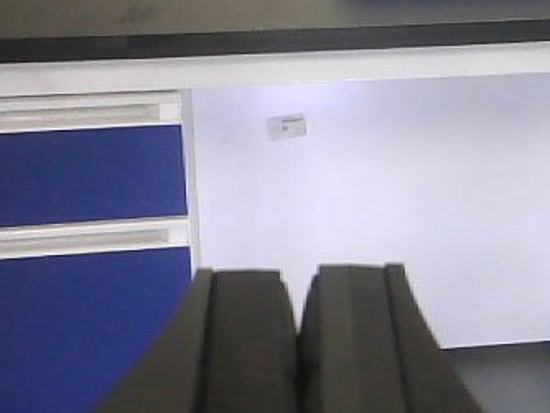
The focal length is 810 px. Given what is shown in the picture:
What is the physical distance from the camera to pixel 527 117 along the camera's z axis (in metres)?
1.239

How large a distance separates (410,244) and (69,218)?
2.160 feet

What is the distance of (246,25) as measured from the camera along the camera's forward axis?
748mm

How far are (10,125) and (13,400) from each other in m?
0.342

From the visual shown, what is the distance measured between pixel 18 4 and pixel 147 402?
79.5 centimetres

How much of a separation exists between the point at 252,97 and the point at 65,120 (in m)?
0.431

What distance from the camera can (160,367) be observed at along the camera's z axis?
0.309 feet

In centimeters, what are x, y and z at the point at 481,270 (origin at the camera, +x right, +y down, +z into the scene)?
(34.9, 10.8, 138.0)

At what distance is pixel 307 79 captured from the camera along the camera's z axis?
0.778 m

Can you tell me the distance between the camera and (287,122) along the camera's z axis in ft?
3.948

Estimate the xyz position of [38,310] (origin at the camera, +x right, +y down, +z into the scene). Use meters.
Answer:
(-0.254, 0.110, 0.897)

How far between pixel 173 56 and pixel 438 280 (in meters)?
0.785

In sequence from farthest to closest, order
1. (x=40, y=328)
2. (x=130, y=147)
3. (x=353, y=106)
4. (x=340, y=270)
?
(x=353, y=106), (x=40, y=328), (x=130, y=147), (x=340, y=270)

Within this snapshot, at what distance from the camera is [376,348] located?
102mm

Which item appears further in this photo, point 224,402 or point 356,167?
point 356,167

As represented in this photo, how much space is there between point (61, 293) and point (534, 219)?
2.616 ft

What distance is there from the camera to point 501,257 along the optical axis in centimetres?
137.1

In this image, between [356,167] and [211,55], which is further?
[356,167]

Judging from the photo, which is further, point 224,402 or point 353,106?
point 353,106

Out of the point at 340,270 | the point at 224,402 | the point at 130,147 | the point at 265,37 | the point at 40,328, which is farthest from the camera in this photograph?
the point at 40,328

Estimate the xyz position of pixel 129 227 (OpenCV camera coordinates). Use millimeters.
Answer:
(-152, 22, 857)

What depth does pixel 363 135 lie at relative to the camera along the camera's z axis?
122.7 centimetres

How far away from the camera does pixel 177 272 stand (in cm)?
88.7
